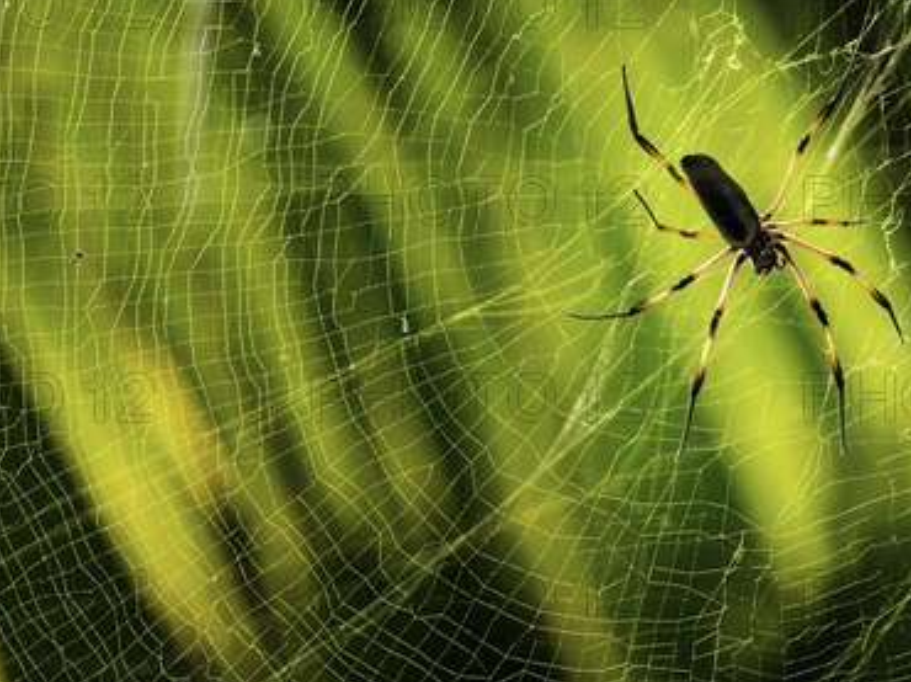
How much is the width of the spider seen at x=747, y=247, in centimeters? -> Probably around 6.5 centimeters.
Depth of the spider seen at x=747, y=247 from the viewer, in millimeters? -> It's about 451 millimeters away.
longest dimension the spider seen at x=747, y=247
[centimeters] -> That's around 9.6 centimeters.
